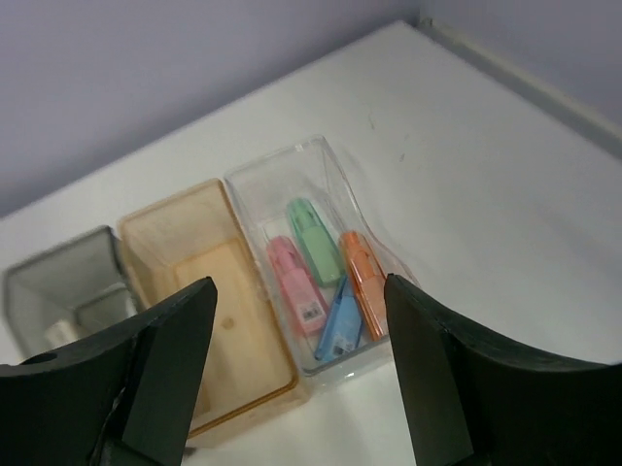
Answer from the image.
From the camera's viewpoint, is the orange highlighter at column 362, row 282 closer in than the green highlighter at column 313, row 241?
Yes
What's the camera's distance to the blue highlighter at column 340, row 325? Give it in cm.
25.0 centimeters
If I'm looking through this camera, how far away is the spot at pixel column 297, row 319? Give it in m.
0.263 meters
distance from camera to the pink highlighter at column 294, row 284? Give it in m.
0.278 meters
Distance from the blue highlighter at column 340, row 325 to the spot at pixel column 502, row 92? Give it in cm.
29.6 centimeters
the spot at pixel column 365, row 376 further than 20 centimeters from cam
Yes
